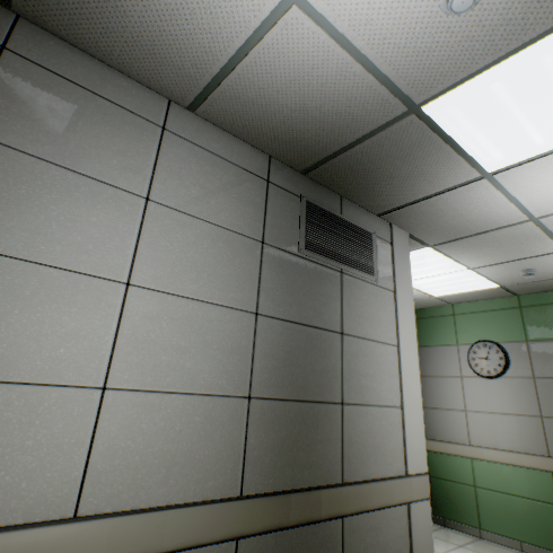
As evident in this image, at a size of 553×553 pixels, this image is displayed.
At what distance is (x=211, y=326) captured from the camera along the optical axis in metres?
2.08

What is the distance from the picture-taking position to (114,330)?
5.69ft

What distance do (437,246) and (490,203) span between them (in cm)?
99

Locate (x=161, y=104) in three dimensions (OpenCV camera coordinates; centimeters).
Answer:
(-70, -106, 212)

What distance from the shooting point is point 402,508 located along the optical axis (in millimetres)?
2856

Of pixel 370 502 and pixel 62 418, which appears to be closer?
pixel 62 418

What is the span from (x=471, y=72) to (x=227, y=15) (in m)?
1.30

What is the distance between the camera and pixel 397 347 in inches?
127

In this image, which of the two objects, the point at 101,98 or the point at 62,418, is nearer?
the point at 62,418

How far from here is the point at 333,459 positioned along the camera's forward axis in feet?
8.19

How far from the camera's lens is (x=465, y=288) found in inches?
215

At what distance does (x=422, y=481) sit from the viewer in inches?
119

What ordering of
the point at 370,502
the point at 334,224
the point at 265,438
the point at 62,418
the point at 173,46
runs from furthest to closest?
the point at 334,224
the point at 370,502
the point at 265,438
the point at 173,46
the point at 62,418

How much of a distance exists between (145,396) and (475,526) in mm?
5836

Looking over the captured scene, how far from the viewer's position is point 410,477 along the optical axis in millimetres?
2917

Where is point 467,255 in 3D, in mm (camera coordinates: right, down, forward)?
(2226, -262, 4237)

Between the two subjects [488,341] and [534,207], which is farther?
[488,341]

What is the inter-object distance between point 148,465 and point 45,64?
6.61 ft

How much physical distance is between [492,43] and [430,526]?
3.32m

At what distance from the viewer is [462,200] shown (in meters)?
3.07

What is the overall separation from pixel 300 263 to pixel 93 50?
181 cm

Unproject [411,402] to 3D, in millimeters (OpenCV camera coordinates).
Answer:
(1132, 1040, 3164)

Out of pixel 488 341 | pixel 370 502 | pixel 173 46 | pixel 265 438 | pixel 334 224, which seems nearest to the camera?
pixel 173 46
